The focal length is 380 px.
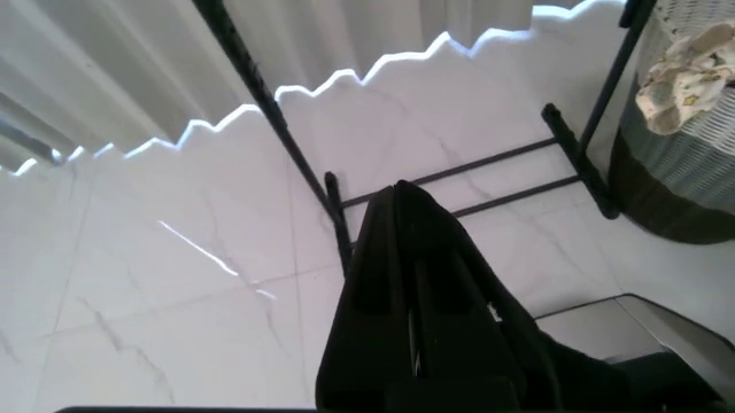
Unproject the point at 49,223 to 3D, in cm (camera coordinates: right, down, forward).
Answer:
(-112.1, 5.3, 130.7)

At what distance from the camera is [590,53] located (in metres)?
1.253

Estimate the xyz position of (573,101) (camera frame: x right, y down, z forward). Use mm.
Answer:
(659, -340, 1182)

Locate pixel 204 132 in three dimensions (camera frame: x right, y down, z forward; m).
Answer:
(-0.585, -0.275, 1.350)

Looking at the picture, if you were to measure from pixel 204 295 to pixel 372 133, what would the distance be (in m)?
0.732

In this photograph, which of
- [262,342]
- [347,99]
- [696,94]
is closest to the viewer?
[696,94]

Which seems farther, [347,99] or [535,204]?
[347,99]

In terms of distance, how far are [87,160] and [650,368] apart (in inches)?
69.17

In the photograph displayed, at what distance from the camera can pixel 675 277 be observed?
89.7cm

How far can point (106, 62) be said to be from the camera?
104.7 cm

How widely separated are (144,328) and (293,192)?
1.940 ft

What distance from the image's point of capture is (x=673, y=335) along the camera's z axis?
0.617m

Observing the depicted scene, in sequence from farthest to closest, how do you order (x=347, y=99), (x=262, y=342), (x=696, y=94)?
1. (x=347, y=99)
2. (x=262, y=342)
3. (x=696, y=94)

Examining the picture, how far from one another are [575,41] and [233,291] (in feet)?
4.579

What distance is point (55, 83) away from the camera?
1.068 m

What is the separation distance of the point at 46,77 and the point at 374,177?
0.986 m

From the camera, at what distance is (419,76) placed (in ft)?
4.422

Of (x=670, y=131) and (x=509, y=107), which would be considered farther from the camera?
(x=509, y=107)

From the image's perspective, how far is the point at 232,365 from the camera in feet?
3.246

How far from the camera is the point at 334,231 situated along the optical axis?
1113mm

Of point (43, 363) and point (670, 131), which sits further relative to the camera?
point (43, 363)

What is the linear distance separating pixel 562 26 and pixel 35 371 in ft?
6.628

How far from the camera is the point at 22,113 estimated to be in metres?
1.178
